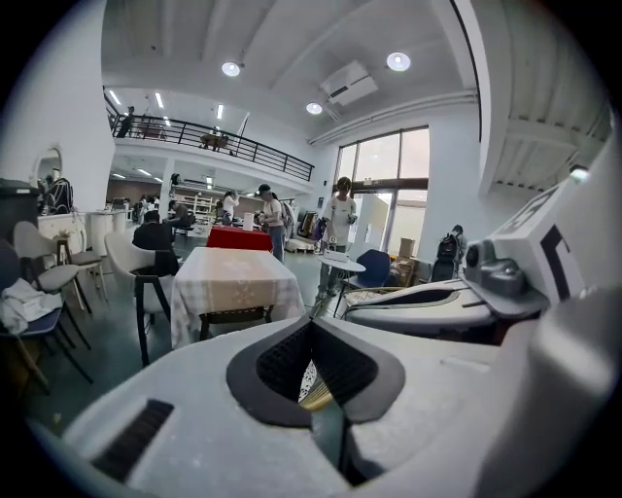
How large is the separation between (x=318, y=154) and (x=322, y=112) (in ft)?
5.615

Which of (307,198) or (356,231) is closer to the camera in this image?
(356,231)

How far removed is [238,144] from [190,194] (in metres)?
2.262

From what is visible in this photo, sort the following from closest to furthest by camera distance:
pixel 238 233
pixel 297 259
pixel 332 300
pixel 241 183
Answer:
pixel 238 233 < pixel 332 300 < pixel 297 259 < pixel 241 183

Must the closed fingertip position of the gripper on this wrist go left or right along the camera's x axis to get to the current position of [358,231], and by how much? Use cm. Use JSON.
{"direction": "right", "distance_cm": 114.2}

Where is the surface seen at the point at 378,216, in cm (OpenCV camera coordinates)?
(172.4, -72.3, 351.2)

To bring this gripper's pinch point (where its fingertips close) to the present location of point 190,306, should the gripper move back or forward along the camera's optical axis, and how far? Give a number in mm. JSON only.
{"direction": "forward", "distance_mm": 442}

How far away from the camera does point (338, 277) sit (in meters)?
1.803

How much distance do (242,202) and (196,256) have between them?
4.660m

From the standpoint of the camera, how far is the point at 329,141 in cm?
508.8

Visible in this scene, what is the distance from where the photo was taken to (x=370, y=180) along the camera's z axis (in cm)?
416.7

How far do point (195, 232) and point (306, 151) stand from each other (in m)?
5.053

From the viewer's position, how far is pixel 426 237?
276.0 cm

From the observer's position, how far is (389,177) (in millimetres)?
3720

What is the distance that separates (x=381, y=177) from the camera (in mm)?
3912

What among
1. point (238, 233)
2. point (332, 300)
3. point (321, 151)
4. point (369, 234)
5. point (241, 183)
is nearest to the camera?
point (238, 233)

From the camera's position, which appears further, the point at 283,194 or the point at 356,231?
the point at 283,194

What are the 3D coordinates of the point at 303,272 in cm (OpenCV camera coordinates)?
(-15.1, 59.5, 305.9)

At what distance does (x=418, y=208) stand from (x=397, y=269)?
1759 mm

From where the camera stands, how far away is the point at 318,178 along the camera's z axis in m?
5.610

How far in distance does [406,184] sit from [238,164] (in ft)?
16.214

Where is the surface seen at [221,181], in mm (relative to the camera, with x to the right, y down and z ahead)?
(-3073, -2172, 4347)

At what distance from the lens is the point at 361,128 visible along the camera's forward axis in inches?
155.82

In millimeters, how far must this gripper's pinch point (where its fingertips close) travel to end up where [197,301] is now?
741

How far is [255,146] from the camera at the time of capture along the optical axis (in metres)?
4.352

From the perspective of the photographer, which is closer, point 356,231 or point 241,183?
point 356,231

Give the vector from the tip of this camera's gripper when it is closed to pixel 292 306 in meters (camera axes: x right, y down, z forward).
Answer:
(-0.122, 0.325, 0.737)
